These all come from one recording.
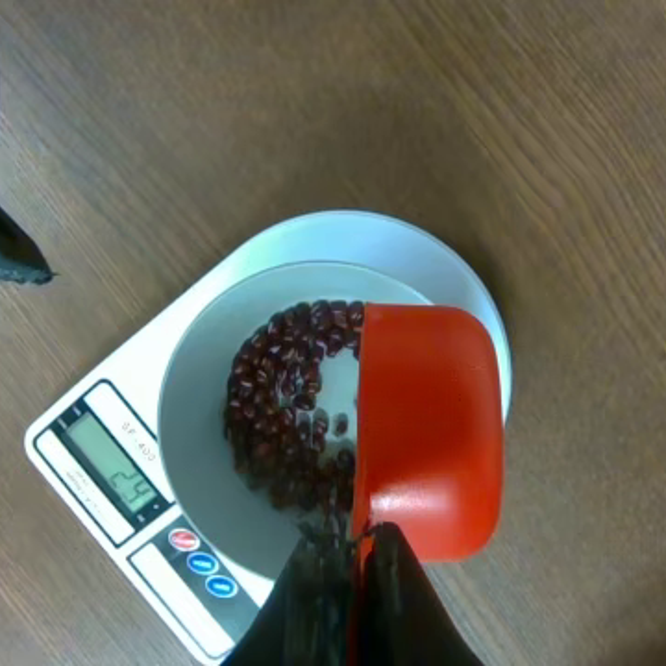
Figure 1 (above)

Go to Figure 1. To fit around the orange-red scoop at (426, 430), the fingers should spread 0.029 meters.
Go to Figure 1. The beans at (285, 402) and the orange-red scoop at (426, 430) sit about 0.151 meters from each other.
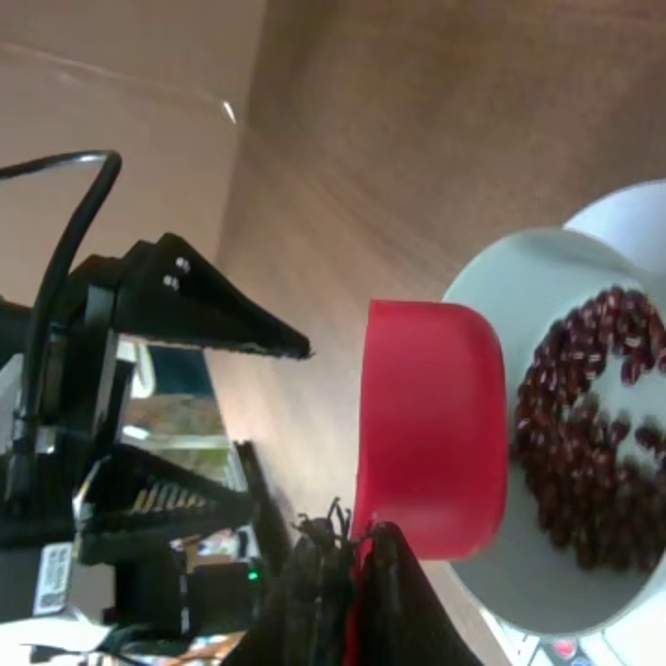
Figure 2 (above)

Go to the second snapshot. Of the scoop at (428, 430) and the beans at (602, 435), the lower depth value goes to the scoop.
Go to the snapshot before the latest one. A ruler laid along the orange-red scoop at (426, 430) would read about 0.052 meters.
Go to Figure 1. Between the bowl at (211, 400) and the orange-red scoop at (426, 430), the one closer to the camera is the orange-red scoop.
